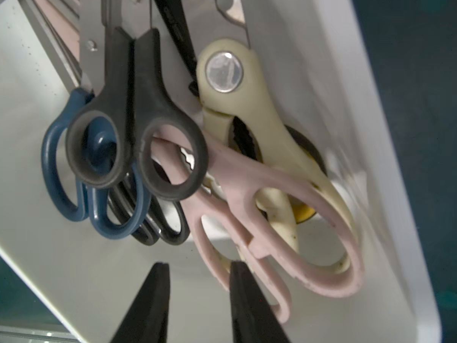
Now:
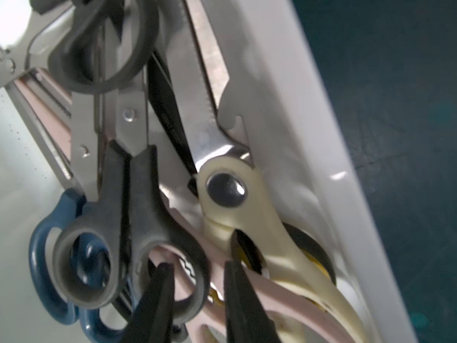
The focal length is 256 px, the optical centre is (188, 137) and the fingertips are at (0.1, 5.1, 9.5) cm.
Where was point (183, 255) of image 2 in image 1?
[183, 139]
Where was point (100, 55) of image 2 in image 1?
out of view
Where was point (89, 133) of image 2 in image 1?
[96, 27]
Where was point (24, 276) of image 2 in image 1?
[37, 180]
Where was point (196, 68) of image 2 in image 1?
out of view
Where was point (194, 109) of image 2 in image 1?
out of view
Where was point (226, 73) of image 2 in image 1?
out of view
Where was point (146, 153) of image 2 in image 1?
[149, 34]
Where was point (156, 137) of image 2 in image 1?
[158, 23]
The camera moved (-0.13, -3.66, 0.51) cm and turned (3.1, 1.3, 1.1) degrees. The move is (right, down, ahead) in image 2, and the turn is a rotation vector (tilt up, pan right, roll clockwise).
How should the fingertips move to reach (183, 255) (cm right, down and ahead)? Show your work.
In image 1: (183, 139)
Lens distortion: small
With the camera's turn undone = (183, 139) rotated by (-3.1, -1.3, -1.1) degrees = (177, 153)
Disparity in y = 153 - 255 = -102 px
Pixels from centre = 153 - 137 = 16 px
Depth = (focal length · move down - pixels from centre · move ahead) / disparity = (256 · (-3.66) - 16 · 0.51) / (-102) = (-936.96 - 8.16) / (-102) = -945.12 / (-102) = 9.3 cm
Right of the camera ≈ -0.2 cm
Down from the camera ≈ 4.0 cm
Offset = (right, down, depth) - fingertips = (-0.2, 4.0, 9.3) - (0.1, 5.1, 9.5) = (-0.3, -1.1, -0.2) cm
If I closed now, would that point be between the fingertips? maybe
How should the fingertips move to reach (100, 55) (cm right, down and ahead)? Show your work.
In image 1: out of view, so can't triangulate
Estimated depth ≈ 9.9 cm
Right of the camera ≈ -3.4 cm
Down from the camera ≈ -3.0 cm
Offset = (right, down, depth) - fingertips = (-3.4, -3.0, 9.9) - (0.1, 5.1, 9.5) = (-3.5, -8.1, 0.4) cm
If I closed now, would that point be between the fingertips? no
